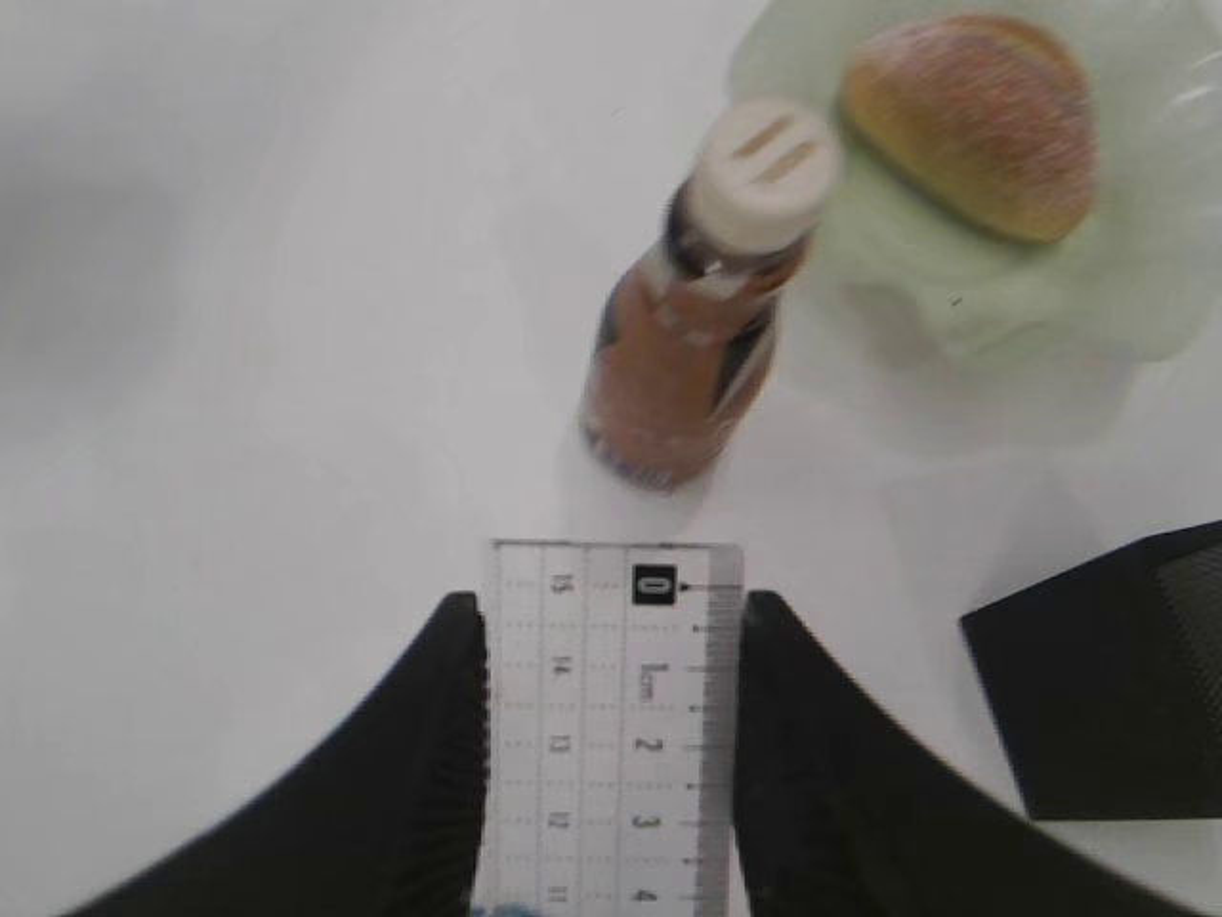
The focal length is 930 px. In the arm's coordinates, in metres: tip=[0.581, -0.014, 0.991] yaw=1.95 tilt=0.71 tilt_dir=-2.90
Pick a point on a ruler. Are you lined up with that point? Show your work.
Ruler: at (613, 639)
Going straight down, the gripper lands at: (606, 620)
Offset right in the image ≈ -0.001 m
Offset up in the image ≈ -0.003 m
Image right, in the arm's axes = (cos(yaw), sin(yaw)) = (cos(1.95), sin(1.95)) = (-0.370, 0.929)
Image up, in the arm's axes = (-sin(yaw), cos(yaw)) = (-0.929, -0.370)
Move = offset right × image right + offset up × image up = -0.001 × (-0.370, 0.929) + (-0.003) × (-0.929, -0.370) = (0.003, 0.000) m
Target = tip + move = (0.581, -0.014) + (0.003, 0.000) = (0.584, -0.014) m
Distance to move = √(0.003² + 0.000²) = 0.003 m
Lined up (within 0.02 m)? 0.003 < 0.02, so yes
